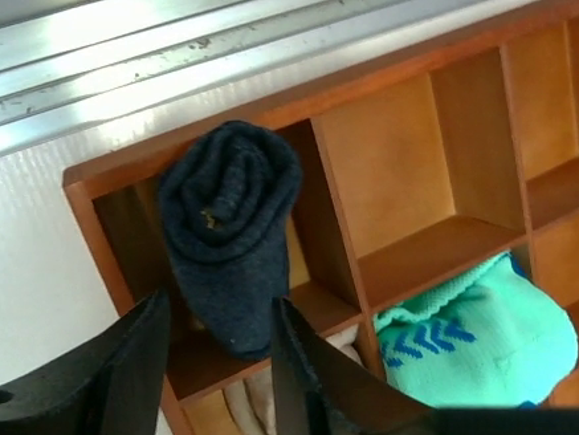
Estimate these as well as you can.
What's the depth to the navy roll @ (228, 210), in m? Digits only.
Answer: 0.161
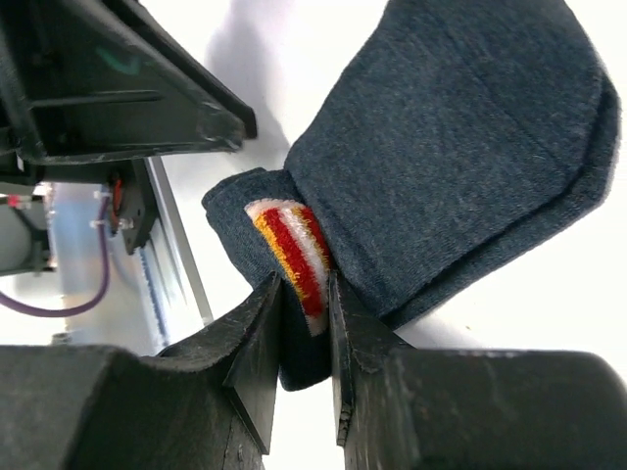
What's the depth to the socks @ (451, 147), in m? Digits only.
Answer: 0.107
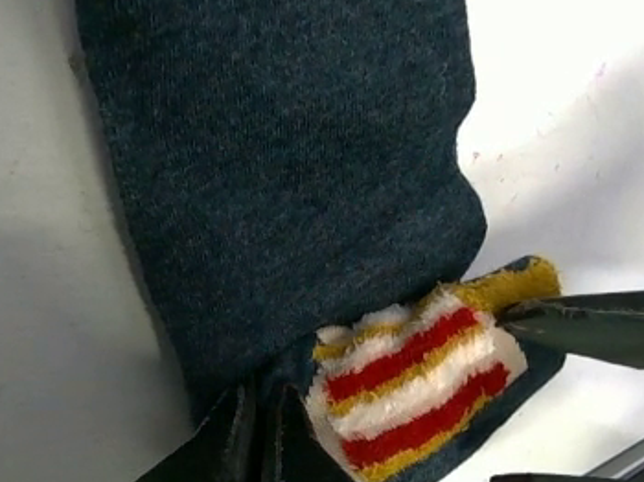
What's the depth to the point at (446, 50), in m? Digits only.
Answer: 0.149
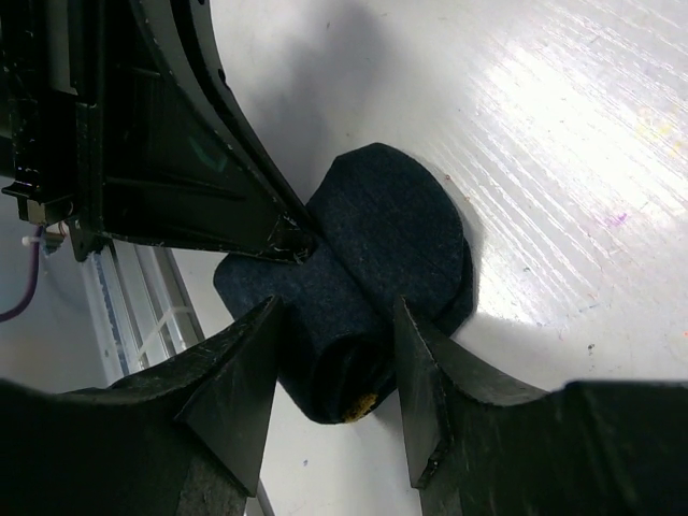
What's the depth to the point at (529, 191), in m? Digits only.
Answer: 0.138
